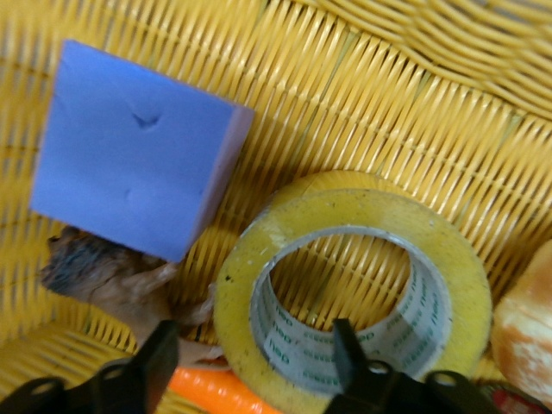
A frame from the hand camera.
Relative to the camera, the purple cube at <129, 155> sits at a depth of 114 mm.
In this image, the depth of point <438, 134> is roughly 159 mm.
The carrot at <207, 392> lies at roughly 181 mm from the camera.
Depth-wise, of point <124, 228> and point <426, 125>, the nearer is point <124, 228>.
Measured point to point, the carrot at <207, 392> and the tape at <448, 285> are 138 mm apart.
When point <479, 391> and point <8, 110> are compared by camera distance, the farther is point <8, 110>.
